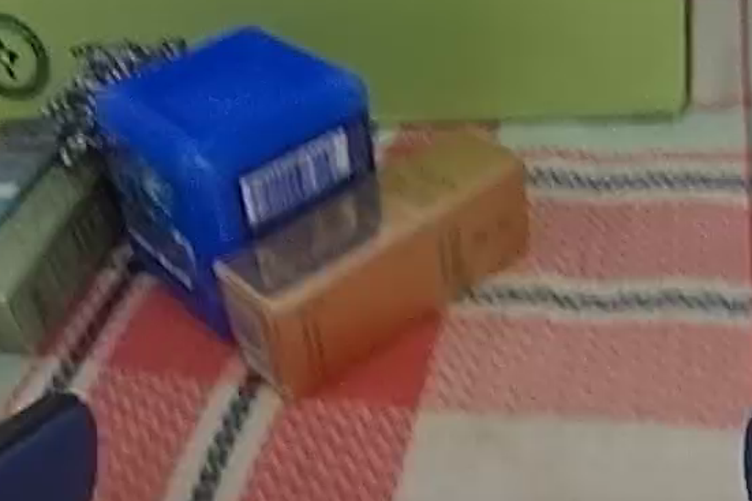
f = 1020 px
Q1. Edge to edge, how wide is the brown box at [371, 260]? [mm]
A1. around 37 millimetres

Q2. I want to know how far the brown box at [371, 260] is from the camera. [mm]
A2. around 233 millimetres

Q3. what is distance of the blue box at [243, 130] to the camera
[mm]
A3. around 231 millimetres

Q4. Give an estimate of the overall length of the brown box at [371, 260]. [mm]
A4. around 83 millimetres

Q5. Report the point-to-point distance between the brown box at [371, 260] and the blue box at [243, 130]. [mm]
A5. around 42 millimetres

